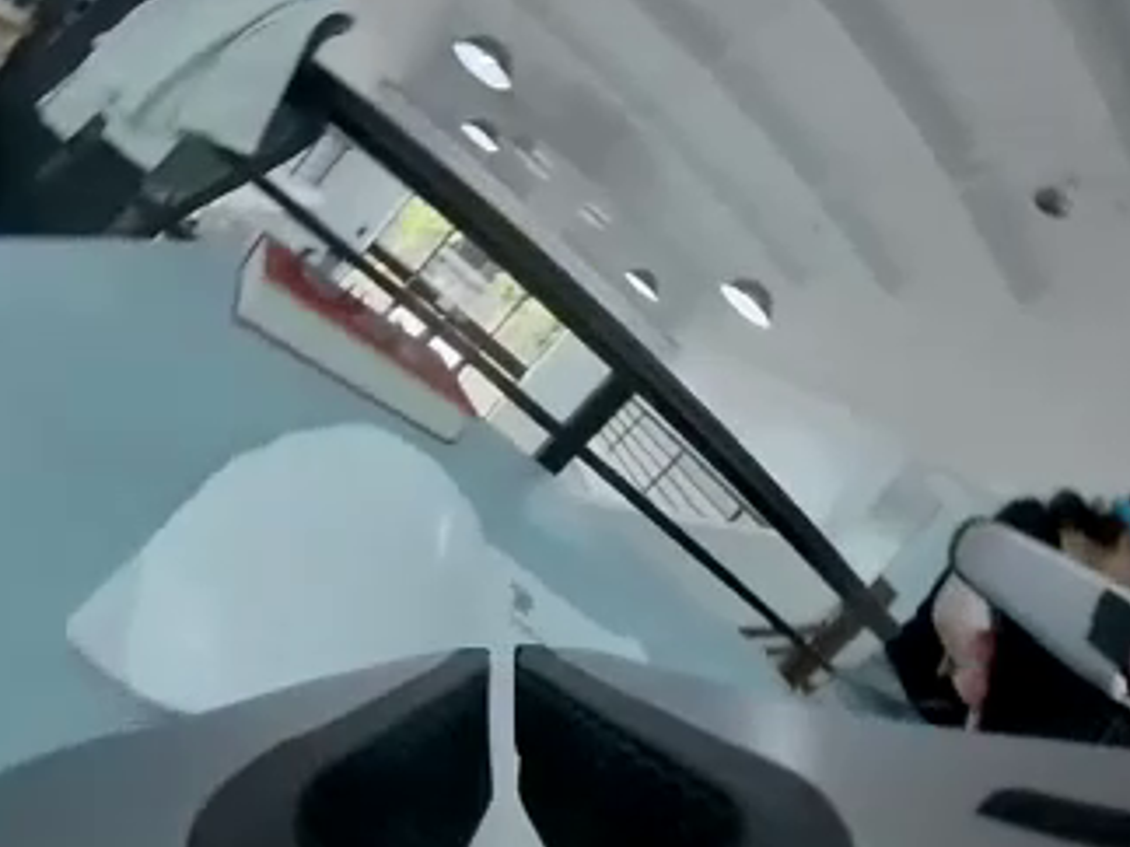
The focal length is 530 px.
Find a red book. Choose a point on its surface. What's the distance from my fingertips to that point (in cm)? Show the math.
Where the fingertips would meet: pixel (547, 647), depth ≈ 11.0 cm
Red book: pixel (285, 302), depth ≈ 44.2 cm
Ahead = object depth - fingertip depth = 44.2 - 11.0 = 33.2 cm
Right of the fingertips ≈ -20.8 cm
Down from the fingertips ≈ -14.4 cm
Distance = √(ahead² + right² + down²) = √(33.2² + (-20.8)² + (-14.4)²) = 41.7 cm
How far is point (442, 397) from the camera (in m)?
0.570
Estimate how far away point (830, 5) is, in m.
2.457
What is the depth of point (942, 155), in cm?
283.5
